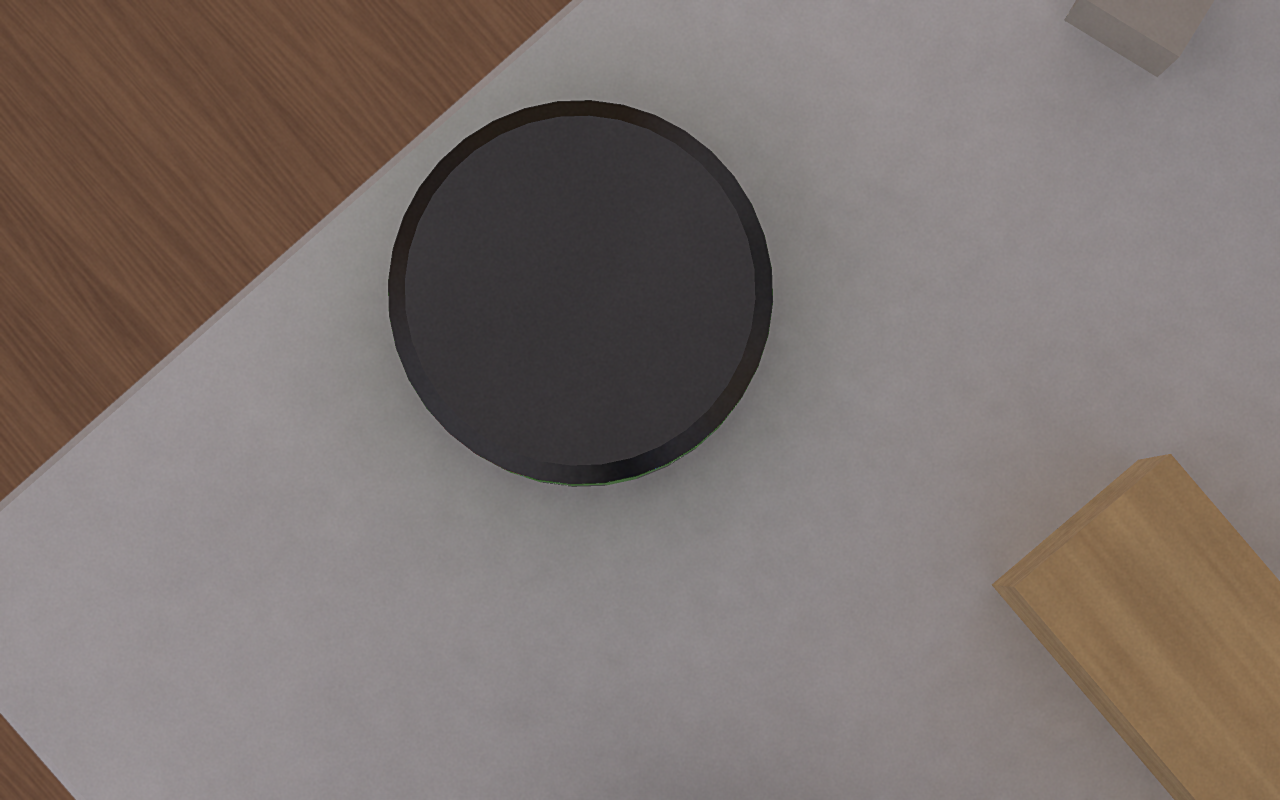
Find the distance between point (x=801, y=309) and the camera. 765 millimetres.
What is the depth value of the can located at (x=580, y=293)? 731 millimetres.
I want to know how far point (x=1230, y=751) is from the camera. 714 millimetres.
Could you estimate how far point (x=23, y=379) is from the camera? 1571 millimetres.
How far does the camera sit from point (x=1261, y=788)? 713 millimetres.
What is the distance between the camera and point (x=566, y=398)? 729 millimetres.
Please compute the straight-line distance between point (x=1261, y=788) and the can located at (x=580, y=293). 182 millimetres.
